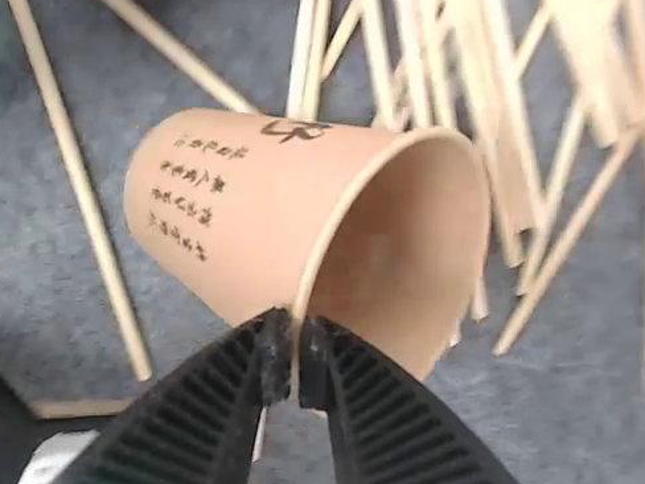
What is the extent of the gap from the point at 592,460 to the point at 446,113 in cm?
18.1

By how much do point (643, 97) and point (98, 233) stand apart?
0.218 metres

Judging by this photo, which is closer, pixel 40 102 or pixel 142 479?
pixel 142 479

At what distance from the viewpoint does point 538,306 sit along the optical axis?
0.852 ft

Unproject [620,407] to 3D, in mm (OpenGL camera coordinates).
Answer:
(137, -76, -278)

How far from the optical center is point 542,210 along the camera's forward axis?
0.244m

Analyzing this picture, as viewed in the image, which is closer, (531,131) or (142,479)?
(142,479)

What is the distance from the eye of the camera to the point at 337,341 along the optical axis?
0.122 metres

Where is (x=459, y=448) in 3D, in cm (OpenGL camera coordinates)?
(2.1, -3.1, -9.2)

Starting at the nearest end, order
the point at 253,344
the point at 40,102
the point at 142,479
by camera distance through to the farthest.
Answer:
the point at 142,479 < the point at 253,344 < the point at 40,102

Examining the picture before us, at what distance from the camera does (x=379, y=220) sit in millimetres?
199

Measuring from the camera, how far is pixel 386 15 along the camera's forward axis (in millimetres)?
223

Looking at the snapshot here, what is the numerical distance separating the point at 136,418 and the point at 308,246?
0.051 metres

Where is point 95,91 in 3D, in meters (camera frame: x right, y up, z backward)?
(-0.084, 0.056, -0.222)

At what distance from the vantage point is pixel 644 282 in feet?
0.851

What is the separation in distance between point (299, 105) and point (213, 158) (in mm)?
66

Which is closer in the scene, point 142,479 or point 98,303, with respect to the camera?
point 142,479

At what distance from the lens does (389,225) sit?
198 mm

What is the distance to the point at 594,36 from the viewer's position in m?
0.225

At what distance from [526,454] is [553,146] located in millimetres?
143

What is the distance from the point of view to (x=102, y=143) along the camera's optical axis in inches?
8.95

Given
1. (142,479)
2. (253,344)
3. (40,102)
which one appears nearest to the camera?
(142,479)

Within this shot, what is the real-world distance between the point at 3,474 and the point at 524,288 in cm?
23.0
